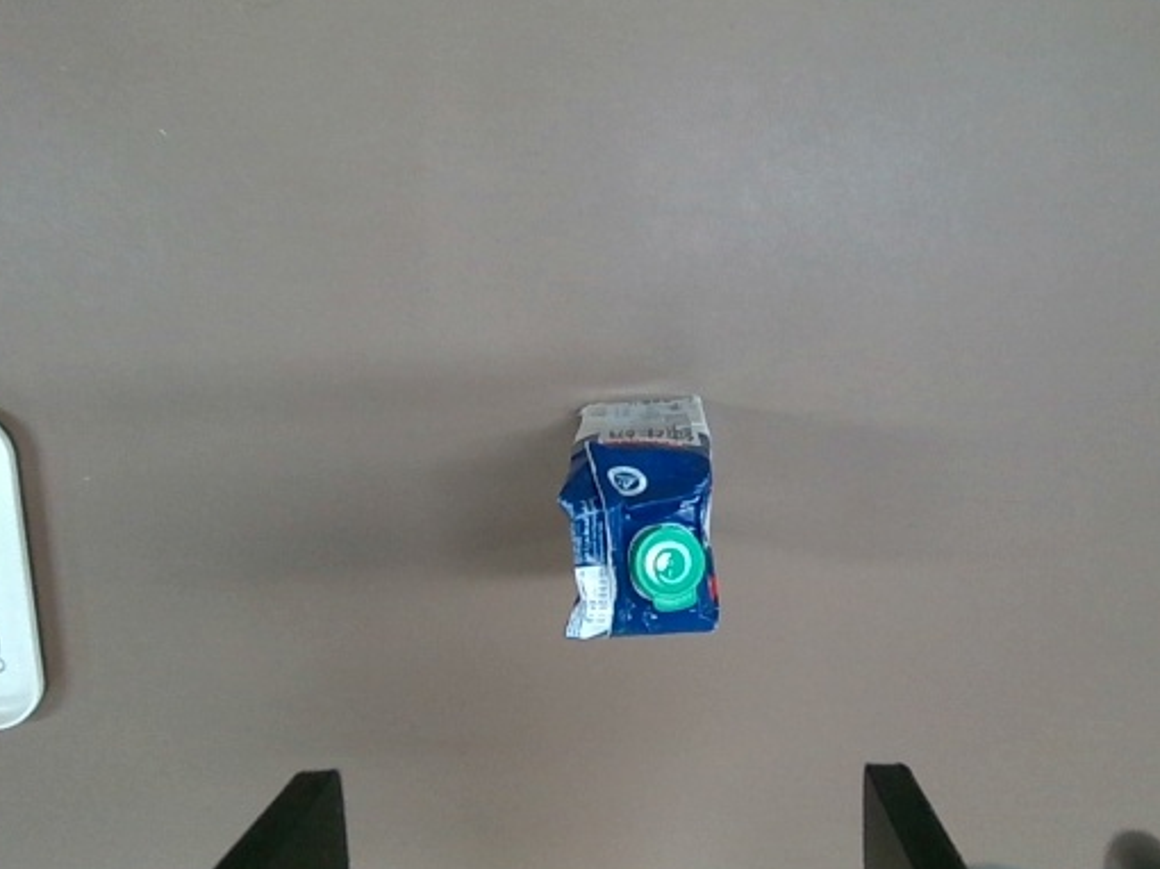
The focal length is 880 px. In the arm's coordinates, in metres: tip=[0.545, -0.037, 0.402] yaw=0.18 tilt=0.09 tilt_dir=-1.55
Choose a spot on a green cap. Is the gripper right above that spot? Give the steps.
Green cap: at (669, 565)
Spot straight below the gripper: (638, 503)
Offset right in the picture ≈ 0.013 m
Offset up in the picture ≈ -0.026 m
Picture right, in the arm's axes = (cos(yaw), sin(yaw)) = (cos(0.18), sin(0.18)) = (0.984, 0.179)
Picture up, in the arm's axes = (-sin(yaw), cos(yaw)) = (-0.179, 0.984)
Move = offset right * picture right + offset up * picture up = 0.013 * (0.984, 0.179) + (-0.026) * (-0.179, 0.984) = (0.017, -0.023) m
Goal = tip + move = (0.545, -0.037) + (0.017, -0.023) = (0.562, -0.060) m
Distance to move = sqrt(0.017^2 + (-0.023)^2) = 0.029 m
Lined up (within 0.02 m)? 0.029 >= 0.02, so no
